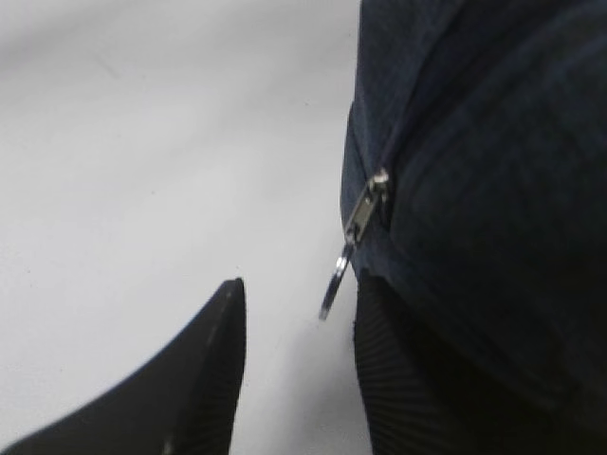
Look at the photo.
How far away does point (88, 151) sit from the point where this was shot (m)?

~0.273 metres

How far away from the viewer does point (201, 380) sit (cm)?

~7.4 centimetres

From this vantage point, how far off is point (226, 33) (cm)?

~33.2 centimetres

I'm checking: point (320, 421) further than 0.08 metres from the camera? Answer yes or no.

Yes

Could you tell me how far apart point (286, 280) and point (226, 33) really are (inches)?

~7.9 inches

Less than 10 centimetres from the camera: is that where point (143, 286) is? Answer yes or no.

No

